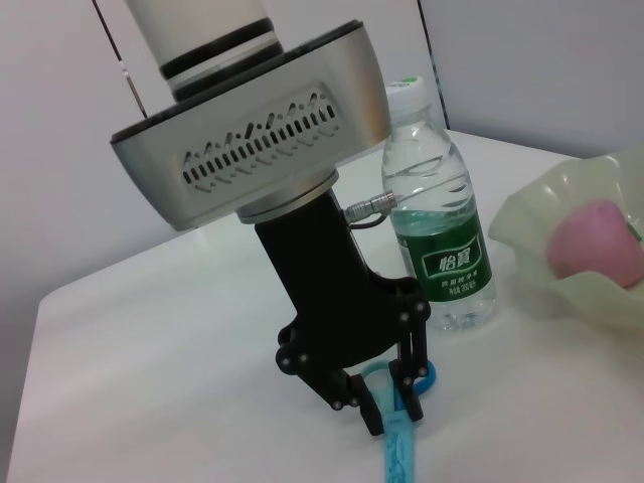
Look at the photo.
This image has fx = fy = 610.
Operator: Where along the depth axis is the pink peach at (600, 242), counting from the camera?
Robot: 41.1 cm
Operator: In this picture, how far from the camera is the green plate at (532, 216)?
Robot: 47.2 cm
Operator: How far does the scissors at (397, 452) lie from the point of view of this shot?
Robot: 34.9 cm
